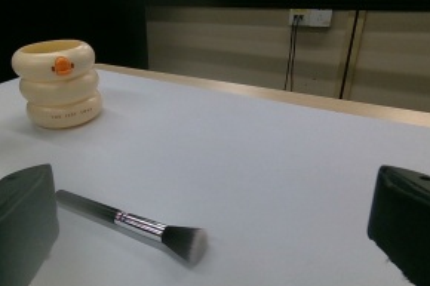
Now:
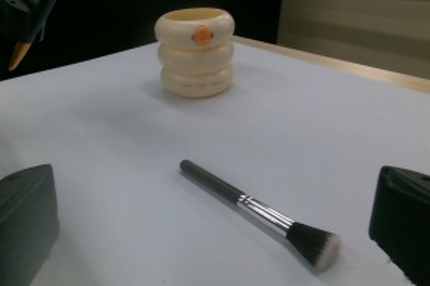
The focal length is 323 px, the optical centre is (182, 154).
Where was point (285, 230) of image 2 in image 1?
[159, 235]
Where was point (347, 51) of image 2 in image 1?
[210, 70]
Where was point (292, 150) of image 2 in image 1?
[162, 163]
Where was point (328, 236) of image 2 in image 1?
[194, 231]
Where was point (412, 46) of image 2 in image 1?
[259, 62]
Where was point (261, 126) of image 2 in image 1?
[133, 146]
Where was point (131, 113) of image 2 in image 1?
out of view
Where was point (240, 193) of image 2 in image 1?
[117, 211]
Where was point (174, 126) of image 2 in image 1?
[46, 159]
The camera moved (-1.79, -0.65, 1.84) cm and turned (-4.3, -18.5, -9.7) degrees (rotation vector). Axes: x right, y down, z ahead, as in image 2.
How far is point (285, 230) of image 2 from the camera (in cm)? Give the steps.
Same point in image 1: (159, 235)
Lens distortion: small
Corrected for the turn = (159, 235) rotated by (4.3, 18.5, 9.7) degrees = (253, 215)
Parallax in x = 253 - 285 = -32 px
Pixels from centre = 253 - 182 = 71 px
Depth = (focal length × move right - pixels from centre × move ahead) / parallax = (323 × (-1.79) - 71 × 1.84) / (-32) = (-578.17 - 130.64) / (-32) = -708.81 / (-32) = 22.2 cm
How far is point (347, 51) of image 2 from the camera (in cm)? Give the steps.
Same point in image 1: (210, 70)
Lens distortion: small
Corrected for the turn = (210, 70) rotated by (4.3, 18.5, 9.7) degrees = (342, 50)
Parallax in x = 342 - 347 = -5 px, too small to triangulate
Estimated depth ≈ 147.4 cm
